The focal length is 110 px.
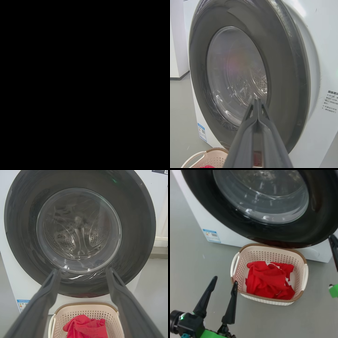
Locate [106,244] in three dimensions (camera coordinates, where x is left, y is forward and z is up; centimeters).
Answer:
(-9.6, 48.5, 4.1)

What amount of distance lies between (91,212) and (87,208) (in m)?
0.020

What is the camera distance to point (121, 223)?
429 millimetres

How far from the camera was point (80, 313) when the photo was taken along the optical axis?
0.554 m

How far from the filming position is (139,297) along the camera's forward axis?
806 millimetres

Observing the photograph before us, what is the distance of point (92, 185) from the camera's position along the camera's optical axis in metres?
0.368

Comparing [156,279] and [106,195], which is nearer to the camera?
[106,195]

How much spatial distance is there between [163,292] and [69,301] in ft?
2.638

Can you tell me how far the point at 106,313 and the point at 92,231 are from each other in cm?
42.7

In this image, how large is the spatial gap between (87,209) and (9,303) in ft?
2.162

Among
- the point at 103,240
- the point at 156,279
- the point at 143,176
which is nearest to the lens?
the point at 143,176

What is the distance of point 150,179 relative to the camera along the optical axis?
35.2cm

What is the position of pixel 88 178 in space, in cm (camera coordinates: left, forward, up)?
(-1.4, 35.2, 23.4)

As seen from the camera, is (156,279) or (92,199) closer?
(92,199)

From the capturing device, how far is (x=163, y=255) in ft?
4.626

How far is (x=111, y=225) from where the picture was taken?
450 millimetres

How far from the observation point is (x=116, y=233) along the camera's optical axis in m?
0.455

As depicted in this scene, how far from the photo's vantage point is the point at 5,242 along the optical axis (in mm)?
417

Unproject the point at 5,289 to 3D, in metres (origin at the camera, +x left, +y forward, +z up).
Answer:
(0.504, 0.714, -0.228)

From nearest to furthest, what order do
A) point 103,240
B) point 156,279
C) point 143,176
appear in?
point 143,176, point 103,240, point 156,279

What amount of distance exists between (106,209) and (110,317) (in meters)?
0.521

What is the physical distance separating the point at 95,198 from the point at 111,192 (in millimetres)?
57
